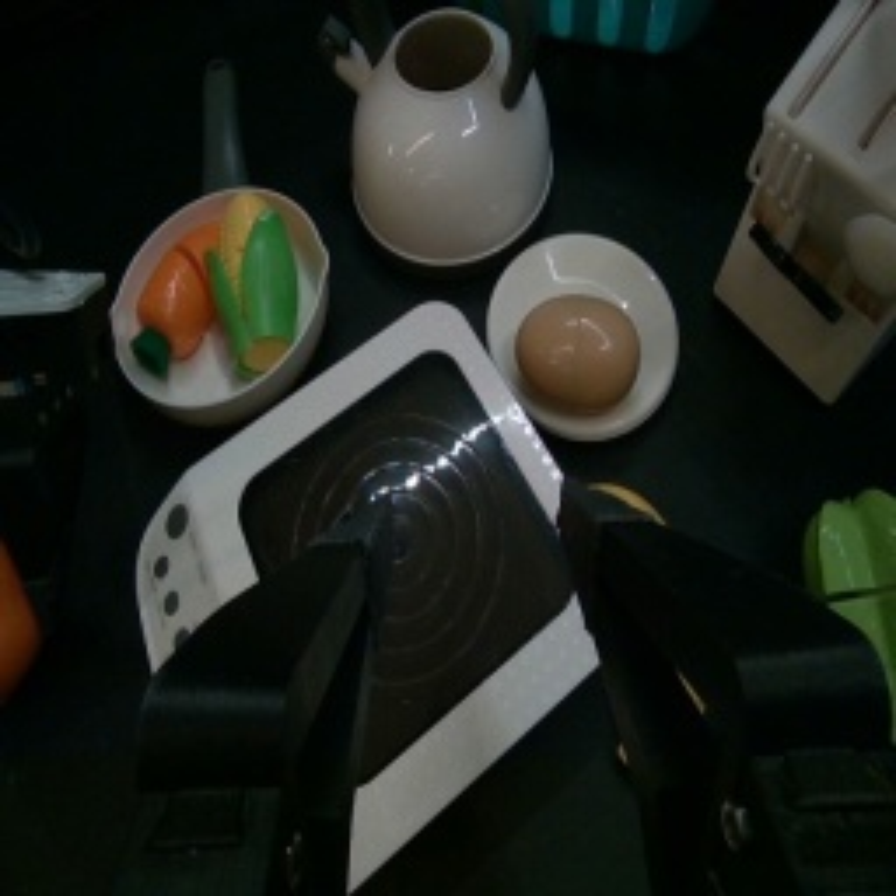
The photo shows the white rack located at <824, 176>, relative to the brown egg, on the right.
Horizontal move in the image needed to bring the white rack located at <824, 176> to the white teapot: left.
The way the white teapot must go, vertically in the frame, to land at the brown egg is down.
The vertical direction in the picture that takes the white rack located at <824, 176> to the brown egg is down.
